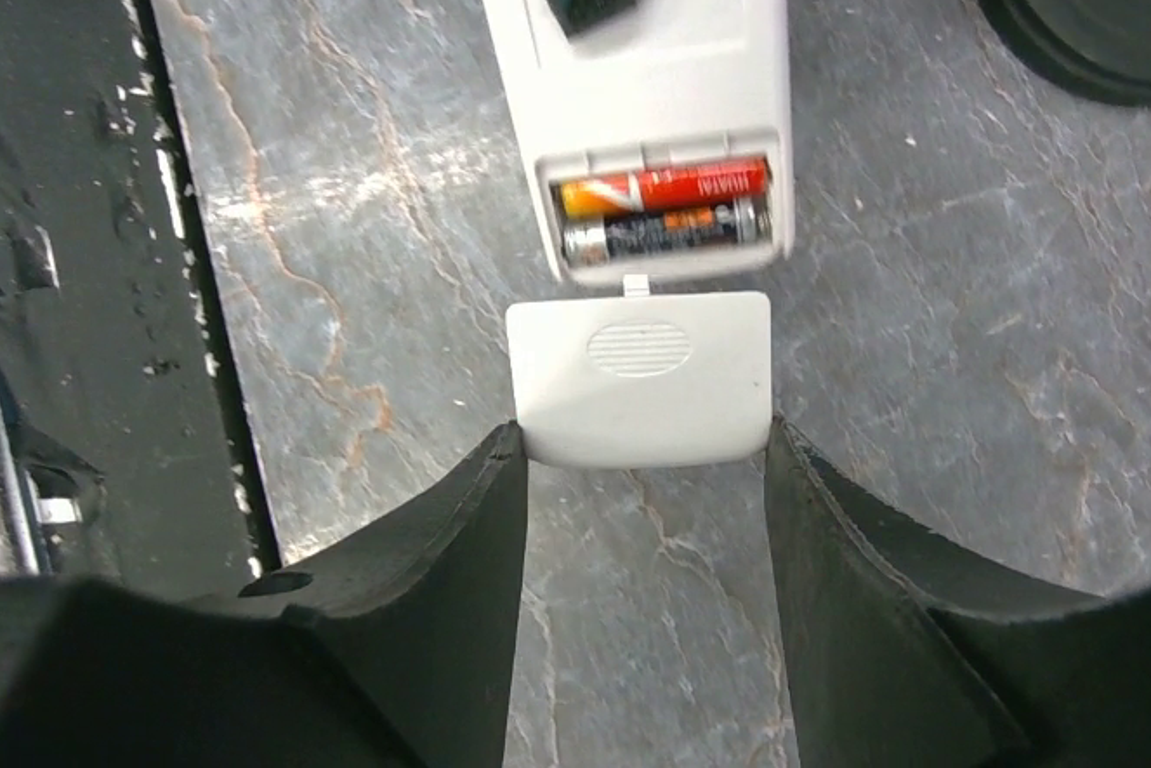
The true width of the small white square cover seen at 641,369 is 33 mm.
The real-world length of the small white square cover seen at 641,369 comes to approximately 48 mm.
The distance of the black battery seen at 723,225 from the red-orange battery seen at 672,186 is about 13 mm.
